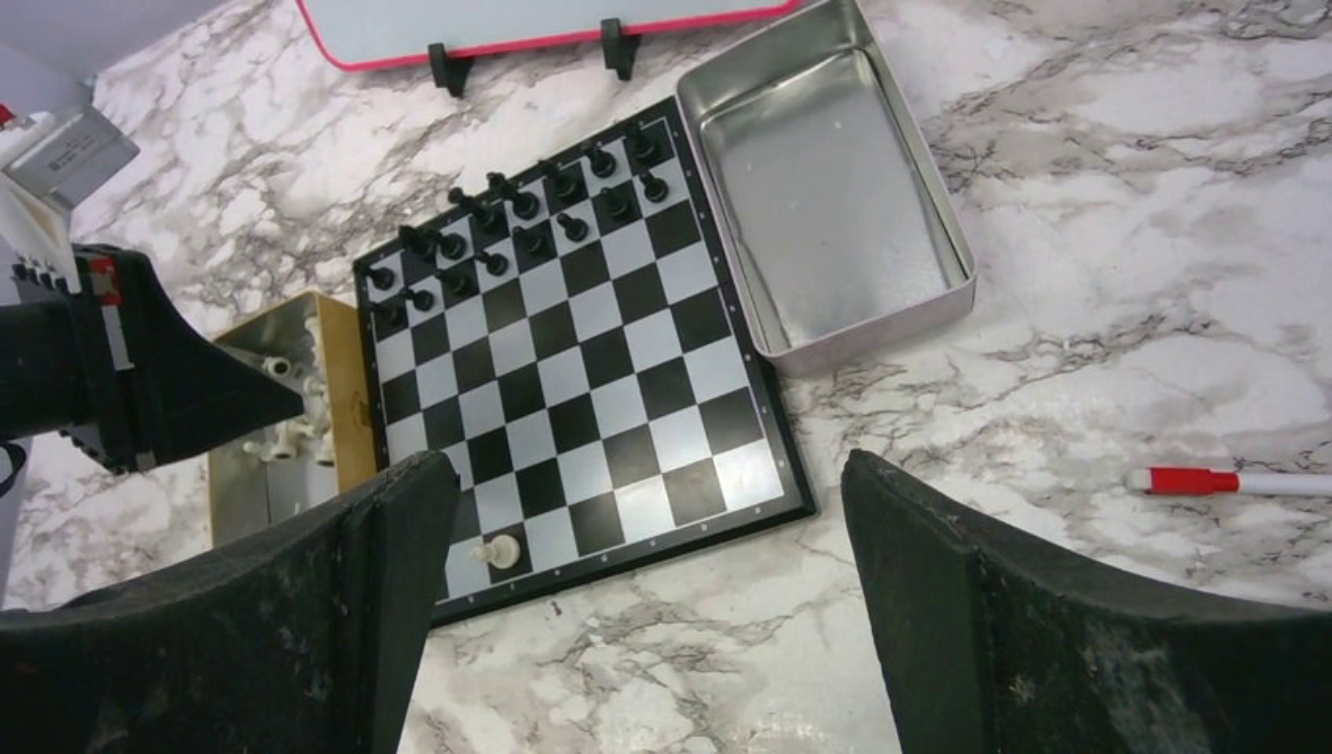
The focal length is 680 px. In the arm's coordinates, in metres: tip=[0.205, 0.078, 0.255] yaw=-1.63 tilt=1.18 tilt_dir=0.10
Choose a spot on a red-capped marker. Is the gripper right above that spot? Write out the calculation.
Red-capped marker: at (1163, 479)
Where the gripper would land: (834, 530)
Gap right in the picture: about 0.150 m
Gap up in the picture: about 0.016 m
Picture right, in the arm's axes = (cos(yaw), sin(yaw)) = (cos(-1.63), sin(-1.63)) = (-0.059, -0.998)
Picture up, in the arm's axes = (-sin(yaw), cos(yaw)) = (0.998, -0.059)
Move = gap right * picture right + gap up * picture up = 0.150 * (-0.059, -0.998) + 0.016 * (0.998, -0.059) = (0.007, -0.151) m
New position = tip + move = (0.205, 0.078) + (0.007, -0.151) = (0.212, -0.073) m
Distance to move = sqrt(0.007^2 + (-0.151)^2) = 0.151 m
Lined up (within 0.02 m)? 0.151 >= 0.02, so no
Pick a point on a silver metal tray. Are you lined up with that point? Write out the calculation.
Silver metal tray: at (853, 267)
Where the gripper would land: (834, 530)
Gap right in the picture: about 0.022 m
Gap up in the picture: about 0.146 m
Picture right, in the arm's axes = (cos(yaw), sin(yaw)) = (cos(-1.63), sin(-1.63)) = (-0.059, -0.998)
Picture up, in the arm's axes = (-sin(yaw), cos(yaw)) = (0.998, -0.059)
Move = gap right * picture right + gap up * picture up = 0.022 * (-0.059, -0.998) + 0.146 * (0.998, -0.059) = (0.144, -0.031) m
New position = tip + move = (0.205, 0.078) + (0.144, -0.031) = (0.349, 0.047) m
Distance to move = sqrt(0.144^2 + (-0.031)^2) = 0.147 m
Lined up (within 0.02 m)? 0.147 >= 0.02, so no
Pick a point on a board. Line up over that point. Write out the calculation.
Board: at (585, 380)
Where the gripper would land: (834, 530)
Gap right in the picture: about -0.142 m
Gap up in the picture: about 0.095 m
Picture right, in the arm's axes = (cos(yaw), sin(yaw)) = (cos(-1.63), sin(-1.63)) = (-0.059, -0.998)
Picture up, in the arm's axes = (-sin(yaw), cos(yaw)) = (0.998, -0.059)
Move = gap right * picture right + gap up * picture up = -0.142 * (-0.059, -0.998) + 0.095 * (0.998, -0.059) = (0.103, 0.136) m
New position = tip + move = (0.205, 0.078) + (0.103, 0.136) = (0.308, 0.214) m
Distance to move = sqrt(0.103^2 + 0.136^2) = 0.171 m
Lined up already (within 0.02 m)? 0.171 >= 0.02, so no
